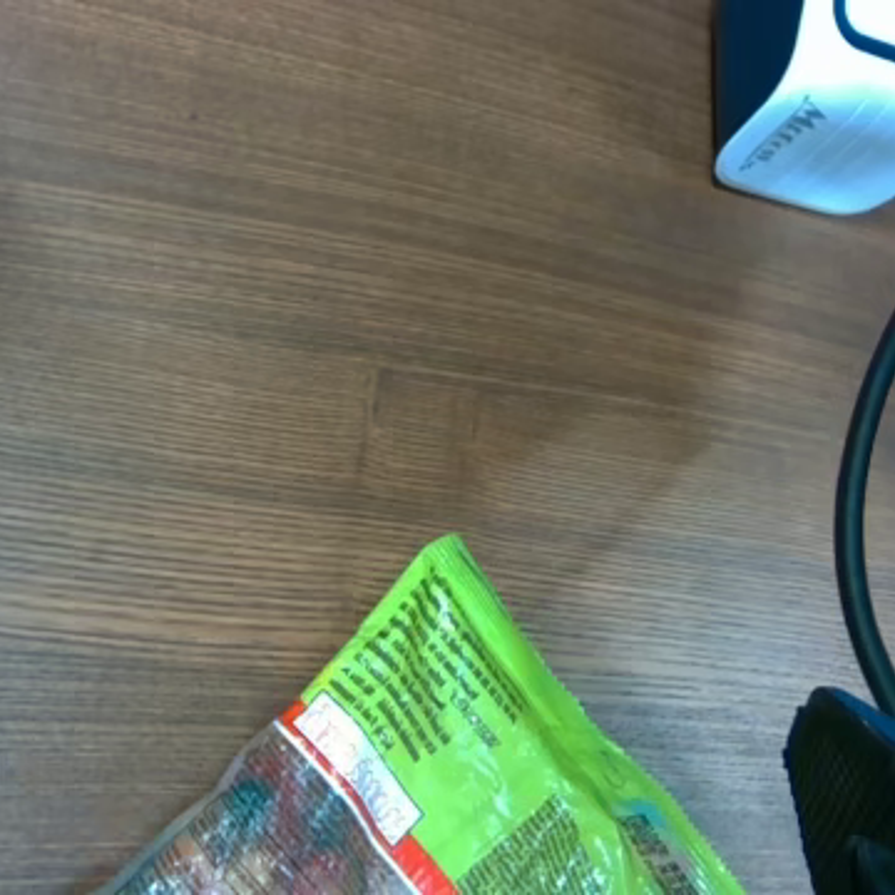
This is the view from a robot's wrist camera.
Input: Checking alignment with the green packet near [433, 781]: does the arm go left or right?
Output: Right.
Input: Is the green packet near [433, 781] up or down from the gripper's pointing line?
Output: Down.
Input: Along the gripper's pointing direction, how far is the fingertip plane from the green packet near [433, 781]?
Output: Approx. 0.092 meters.
